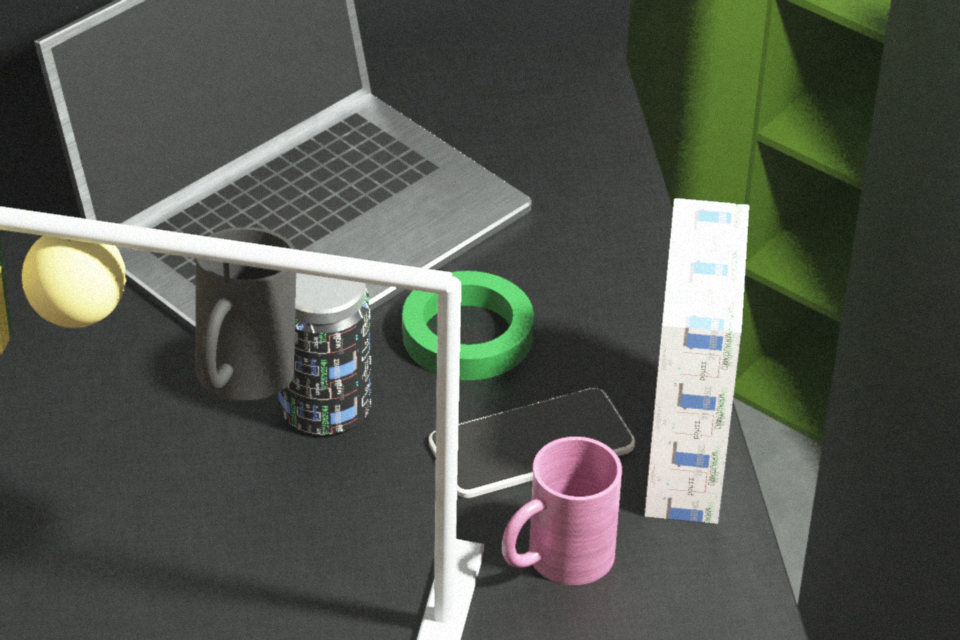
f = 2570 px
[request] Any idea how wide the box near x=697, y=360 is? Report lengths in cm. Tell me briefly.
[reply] 6 cm or so.
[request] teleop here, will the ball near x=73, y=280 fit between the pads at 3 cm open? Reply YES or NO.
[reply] NO
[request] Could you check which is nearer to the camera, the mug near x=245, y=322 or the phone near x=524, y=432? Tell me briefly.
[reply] Going with the mug.
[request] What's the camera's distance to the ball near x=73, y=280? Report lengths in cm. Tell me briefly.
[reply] The camera is 173 cm from the ball near x=73, y=280.
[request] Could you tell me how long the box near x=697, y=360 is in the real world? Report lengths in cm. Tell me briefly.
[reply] Looks like 25 cm.
